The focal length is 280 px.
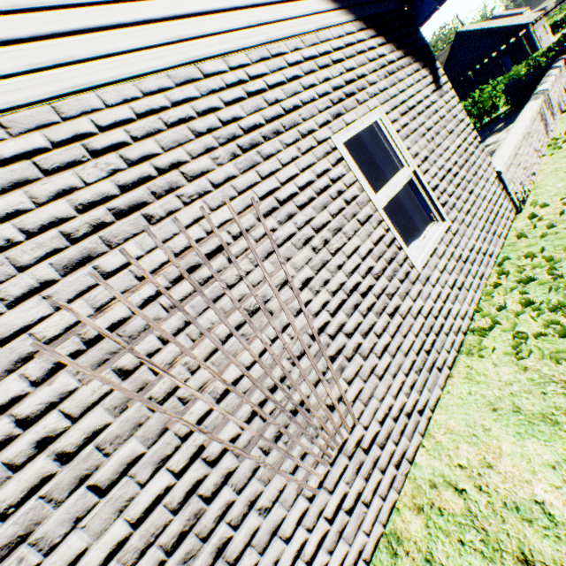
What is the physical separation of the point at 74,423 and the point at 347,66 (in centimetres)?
378

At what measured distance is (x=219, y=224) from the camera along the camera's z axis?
1902mm

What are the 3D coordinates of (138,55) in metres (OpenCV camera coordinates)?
(-0.94, -1.48, 1.84)

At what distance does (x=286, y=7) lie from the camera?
269cm

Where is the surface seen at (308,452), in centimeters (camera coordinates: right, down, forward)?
(17, 112, 188)

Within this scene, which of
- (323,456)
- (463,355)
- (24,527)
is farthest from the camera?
(463,355)

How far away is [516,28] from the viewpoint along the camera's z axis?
30.4 metres

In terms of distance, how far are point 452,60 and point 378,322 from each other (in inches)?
1865

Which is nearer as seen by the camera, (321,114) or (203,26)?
(203,26)

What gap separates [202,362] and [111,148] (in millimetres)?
1353

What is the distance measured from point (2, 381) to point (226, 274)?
45.8 inches

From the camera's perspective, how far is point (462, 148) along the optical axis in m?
4.08

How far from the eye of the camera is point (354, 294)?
7.91ft

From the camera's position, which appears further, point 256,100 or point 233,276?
point 256,100

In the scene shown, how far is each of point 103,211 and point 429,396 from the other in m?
2.98

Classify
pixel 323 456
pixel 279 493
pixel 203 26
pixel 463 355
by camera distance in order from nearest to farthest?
1. pixel 279 493
2. pixel 323 456
3. pixel 203 26
4. pixel 463 355

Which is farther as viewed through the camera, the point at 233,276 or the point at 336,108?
the point at 336,108

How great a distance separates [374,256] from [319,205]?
72 centimetres

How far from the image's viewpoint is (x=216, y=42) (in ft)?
7.16

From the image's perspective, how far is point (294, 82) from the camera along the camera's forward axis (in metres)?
2.55

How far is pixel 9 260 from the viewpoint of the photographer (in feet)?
4.33

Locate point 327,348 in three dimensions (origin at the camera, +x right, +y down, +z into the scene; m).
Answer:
(0.34, 0.50, 2.16)

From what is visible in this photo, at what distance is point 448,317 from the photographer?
3.07 metres
